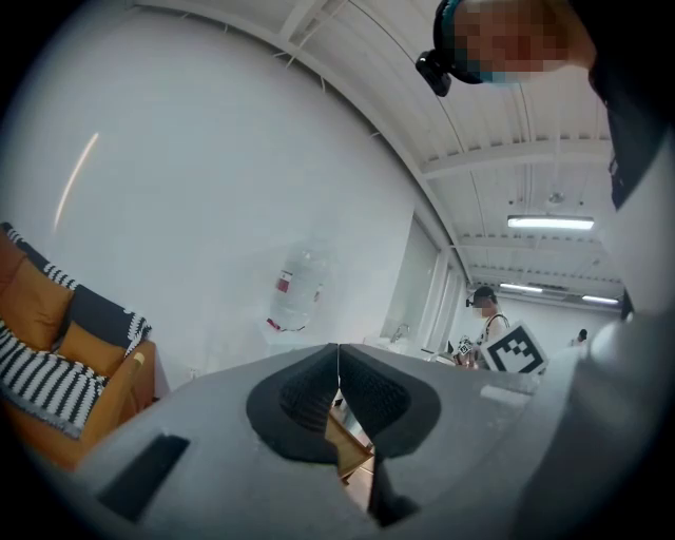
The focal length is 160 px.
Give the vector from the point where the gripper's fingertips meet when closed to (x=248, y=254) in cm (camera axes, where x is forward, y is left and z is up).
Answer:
(71.2, 50.7, 12.3)

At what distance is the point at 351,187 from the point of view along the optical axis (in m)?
1.24

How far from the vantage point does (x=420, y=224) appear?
2447 millimetres

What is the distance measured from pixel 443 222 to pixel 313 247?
8.415 feet

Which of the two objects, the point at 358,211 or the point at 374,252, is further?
the point at 374,252

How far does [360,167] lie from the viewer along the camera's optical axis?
4.219 ft

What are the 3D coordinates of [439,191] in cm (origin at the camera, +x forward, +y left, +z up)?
(205.8, -154.1, 115.4)

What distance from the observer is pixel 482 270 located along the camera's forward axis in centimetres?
380.1

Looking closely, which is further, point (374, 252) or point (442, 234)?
point (442, 234)

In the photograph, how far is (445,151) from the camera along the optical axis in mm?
1407

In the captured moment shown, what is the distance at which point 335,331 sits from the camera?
122.8cm

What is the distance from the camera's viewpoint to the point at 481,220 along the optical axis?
2.19m

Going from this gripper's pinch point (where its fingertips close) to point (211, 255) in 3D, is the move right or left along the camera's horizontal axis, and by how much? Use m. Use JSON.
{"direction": "left", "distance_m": 0.665}

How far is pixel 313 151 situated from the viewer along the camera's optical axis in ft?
3.29

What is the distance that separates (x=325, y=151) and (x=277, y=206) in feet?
1.97

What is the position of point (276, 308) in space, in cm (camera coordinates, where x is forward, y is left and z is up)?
(76.8, 30.9, -21.0)

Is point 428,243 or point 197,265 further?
point 428,243

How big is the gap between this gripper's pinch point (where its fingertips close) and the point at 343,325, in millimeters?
1240

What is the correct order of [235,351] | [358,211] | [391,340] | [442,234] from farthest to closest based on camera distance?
[442,234] > [391,340] > [358,211] > [235,351]

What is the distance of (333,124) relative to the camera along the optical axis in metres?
1.08

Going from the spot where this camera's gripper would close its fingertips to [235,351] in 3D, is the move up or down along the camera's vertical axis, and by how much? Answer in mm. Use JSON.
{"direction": "down", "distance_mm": 452}

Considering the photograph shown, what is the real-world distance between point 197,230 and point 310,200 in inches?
27.61

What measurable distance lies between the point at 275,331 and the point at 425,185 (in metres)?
2.27

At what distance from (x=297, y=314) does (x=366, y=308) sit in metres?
0.83

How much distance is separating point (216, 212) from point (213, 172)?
22.9 cm

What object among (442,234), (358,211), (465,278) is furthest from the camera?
(465,278)

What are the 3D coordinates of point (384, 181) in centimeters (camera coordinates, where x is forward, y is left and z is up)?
(150.8, -48.3, 88.6)
